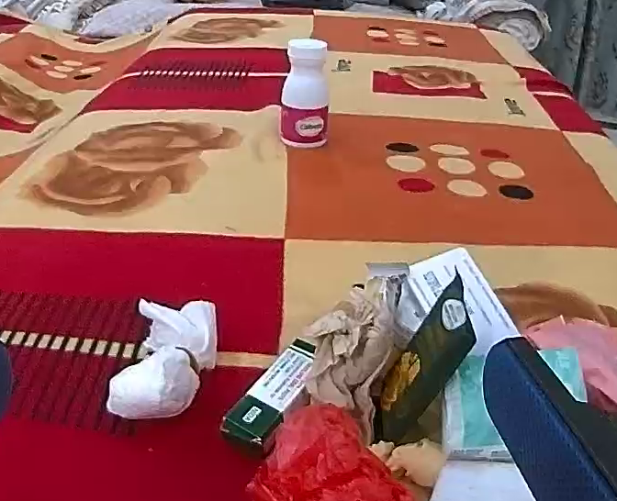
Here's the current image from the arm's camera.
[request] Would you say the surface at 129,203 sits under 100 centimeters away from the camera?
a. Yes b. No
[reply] a
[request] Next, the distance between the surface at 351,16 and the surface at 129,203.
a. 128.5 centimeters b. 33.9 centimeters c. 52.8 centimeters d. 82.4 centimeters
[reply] d
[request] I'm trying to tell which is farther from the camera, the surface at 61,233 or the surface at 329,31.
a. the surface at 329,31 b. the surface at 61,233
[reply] a
